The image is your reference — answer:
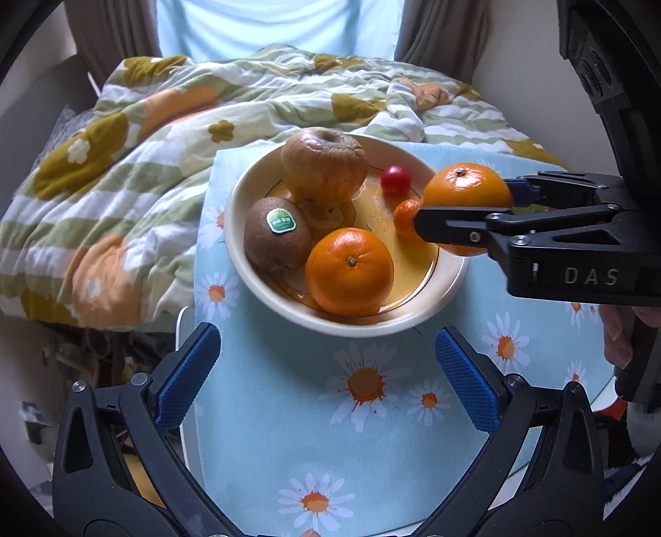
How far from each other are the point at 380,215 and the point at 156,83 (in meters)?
0.86

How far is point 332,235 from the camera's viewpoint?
0.16 m

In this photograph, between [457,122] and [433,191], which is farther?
[457,122]

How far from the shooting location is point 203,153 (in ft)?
1.69

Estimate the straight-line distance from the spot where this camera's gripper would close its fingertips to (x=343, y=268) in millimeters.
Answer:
32

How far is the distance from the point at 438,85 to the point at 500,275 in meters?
0.96

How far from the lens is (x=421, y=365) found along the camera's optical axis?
0.17 metres

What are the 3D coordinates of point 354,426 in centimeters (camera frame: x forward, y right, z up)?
(14.4, 1.8, -11.9)

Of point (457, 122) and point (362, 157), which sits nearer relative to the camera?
point (362, 157)

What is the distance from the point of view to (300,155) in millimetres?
177

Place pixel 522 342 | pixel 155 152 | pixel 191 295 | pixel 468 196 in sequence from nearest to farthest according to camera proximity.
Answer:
pixel 468 196 → pixel 522 342 → pixel 191 295 → pixel 155 152

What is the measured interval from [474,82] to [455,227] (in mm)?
1517

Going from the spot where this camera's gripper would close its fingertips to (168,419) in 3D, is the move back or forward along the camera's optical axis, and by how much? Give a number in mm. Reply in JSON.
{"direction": "back", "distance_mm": 74}

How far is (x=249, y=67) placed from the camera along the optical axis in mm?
644

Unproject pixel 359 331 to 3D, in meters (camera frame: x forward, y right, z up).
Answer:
(0.144, 0.018, -0.046)

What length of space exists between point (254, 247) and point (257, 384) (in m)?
0.10

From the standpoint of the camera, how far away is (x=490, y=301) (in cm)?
19.7

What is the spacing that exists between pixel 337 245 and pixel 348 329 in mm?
50

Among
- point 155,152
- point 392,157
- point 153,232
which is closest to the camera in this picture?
point 392,157

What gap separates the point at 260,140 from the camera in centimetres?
56.3

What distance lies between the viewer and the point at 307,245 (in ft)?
0.58

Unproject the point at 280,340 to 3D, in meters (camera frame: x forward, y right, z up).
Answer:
(0.172, -0.034, -0.063)

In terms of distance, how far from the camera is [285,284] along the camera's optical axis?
187mm

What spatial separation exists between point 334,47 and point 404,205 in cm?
139.9

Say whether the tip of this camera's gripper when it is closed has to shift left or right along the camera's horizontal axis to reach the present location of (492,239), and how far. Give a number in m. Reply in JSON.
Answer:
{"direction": "right", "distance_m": 0.067}

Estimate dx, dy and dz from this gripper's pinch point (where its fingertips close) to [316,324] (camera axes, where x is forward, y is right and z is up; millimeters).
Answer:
(14, -7, -7)

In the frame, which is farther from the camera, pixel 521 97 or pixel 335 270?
pixel 521 97
